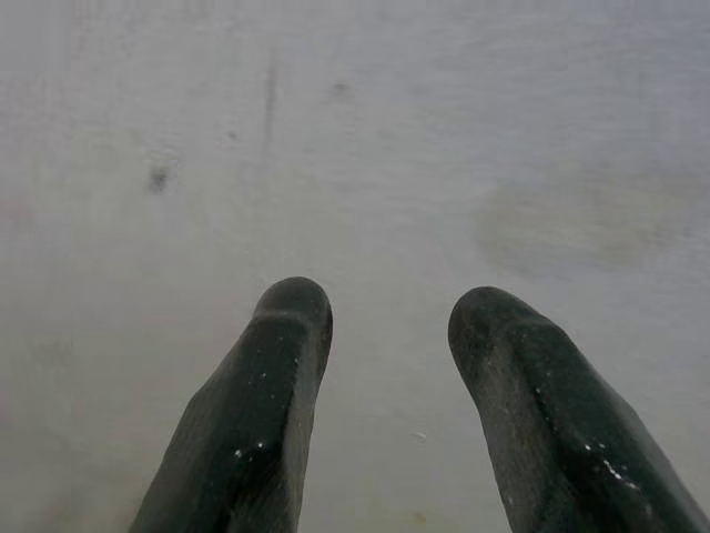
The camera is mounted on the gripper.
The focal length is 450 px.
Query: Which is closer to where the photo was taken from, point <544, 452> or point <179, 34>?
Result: The nearer to the camera, of point <544, 452> and point <179, 34>, is point <544, 452>.
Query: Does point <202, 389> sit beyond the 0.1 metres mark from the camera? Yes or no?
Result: No.
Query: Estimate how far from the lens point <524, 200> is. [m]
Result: The distance from the camera to point <524, 200> is 0.190 metres.
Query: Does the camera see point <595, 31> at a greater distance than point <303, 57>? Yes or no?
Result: No.
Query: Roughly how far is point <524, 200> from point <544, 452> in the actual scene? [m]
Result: distance from point <524, 200> to point <544, 452> is roughly 0.146 metres
